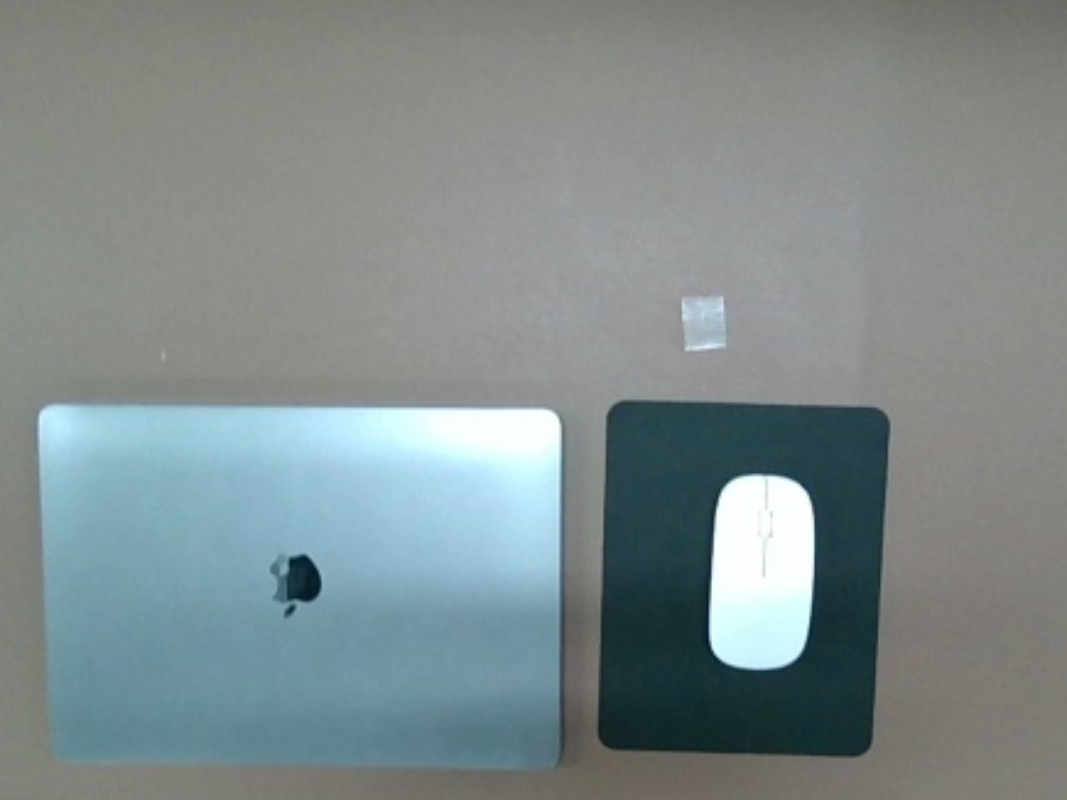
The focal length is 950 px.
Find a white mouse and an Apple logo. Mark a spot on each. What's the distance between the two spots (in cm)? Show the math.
White mouse: pixel (764, 526), depth ≈ 55.4 cm
Apple logo: pixel (295, 575), depth ≈ 55.0 cm
Offset across the image ≈ 27.3 cm
Depth offset = 55.4 − 55.0 = 0.4 cm
Total distance = √(offset across the image² + depth offset²) = √(27.3² + 0.4²) = 27.3 cm
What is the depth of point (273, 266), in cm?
54.6
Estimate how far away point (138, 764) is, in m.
0.571
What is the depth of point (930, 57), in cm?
53.2
